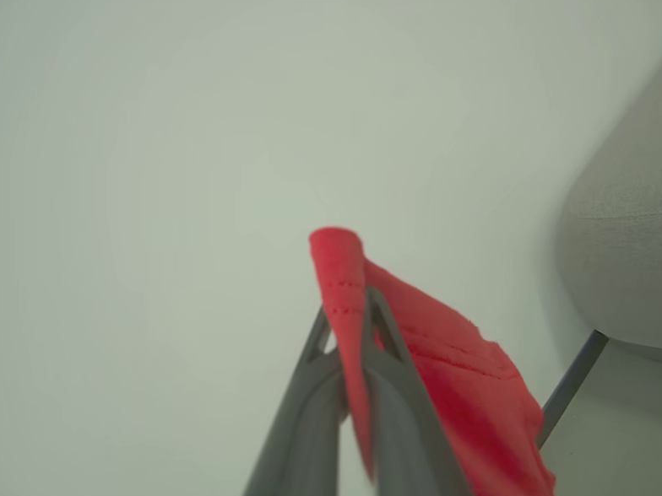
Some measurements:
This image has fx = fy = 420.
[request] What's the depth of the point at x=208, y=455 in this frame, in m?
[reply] Estimated at 0.458 m.
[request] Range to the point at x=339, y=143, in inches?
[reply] 19.9 in.
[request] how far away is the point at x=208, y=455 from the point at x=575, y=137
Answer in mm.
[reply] ~722 mm
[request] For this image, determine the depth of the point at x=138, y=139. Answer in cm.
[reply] About 41.6 cm from the camera.
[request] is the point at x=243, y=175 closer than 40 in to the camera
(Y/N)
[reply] Y.
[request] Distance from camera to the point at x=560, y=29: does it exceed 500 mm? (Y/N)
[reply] Y.
